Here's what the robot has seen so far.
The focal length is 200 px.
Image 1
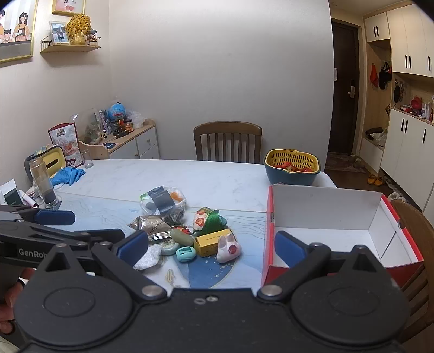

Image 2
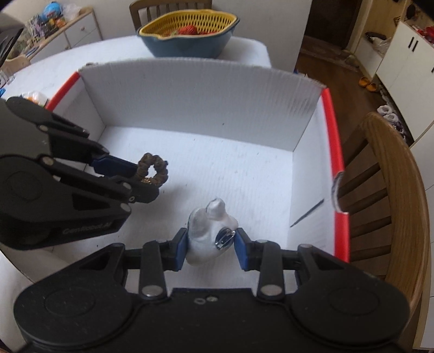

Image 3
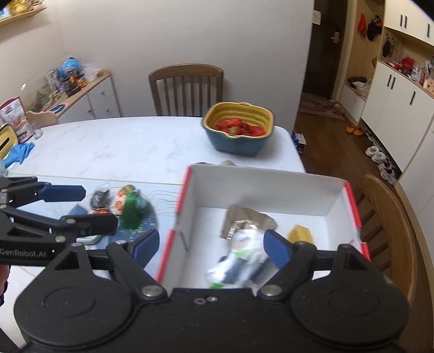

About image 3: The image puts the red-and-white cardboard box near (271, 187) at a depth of 13.6 in.
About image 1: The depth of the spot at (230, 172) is 28.0 in.
